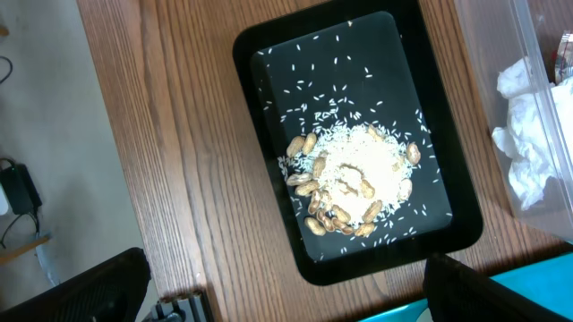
**By how much does the camera's distance to point x=41, y=197 exceed its distance to point x=468, y=39 in cm?**
About 90.8 cm.

**By how much does the camera's distance to point x=189, y=148 exceed its distance to point x=467, y=272 in cm?**
About 26.0 cm.

**Say whether point x=191, y=246 is located less than 50 cm from the camera that shot this. (yes/no)**
Yes.

**distance from camera to point x=238, y=101 in cm?**
About 33.1 cm.

**What is the distance between the camera and point x=448, y=28 in cm?**
About 31.3 cm.

**For the log: distance between point x=467, y=272 and point x=191, y=246 in cm?**
About 31.7 cm.

